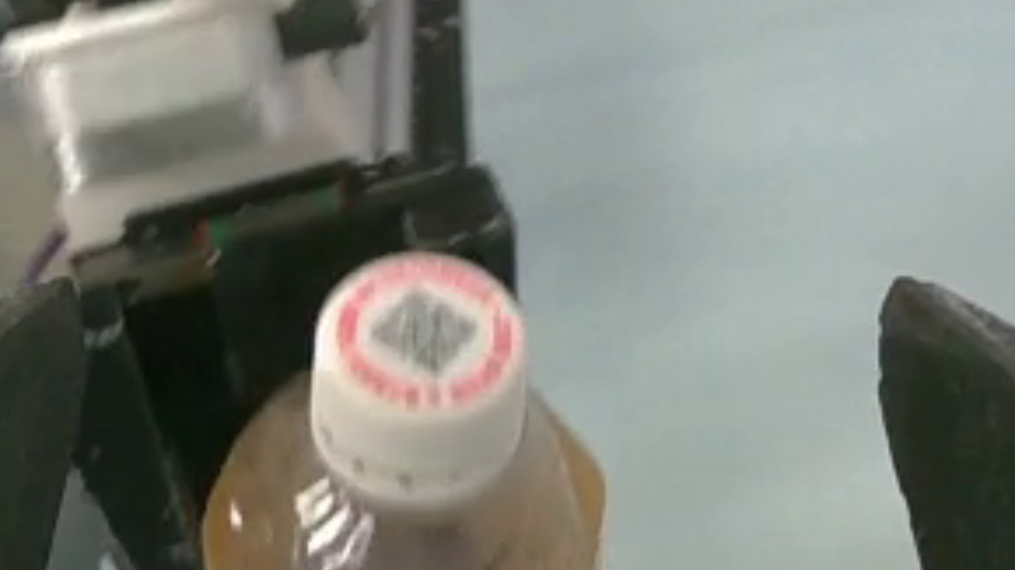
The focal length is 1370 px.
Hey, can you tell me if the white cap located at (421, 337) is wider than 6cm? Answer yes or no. no
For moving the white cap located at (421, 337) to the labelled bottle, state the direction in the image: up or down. down
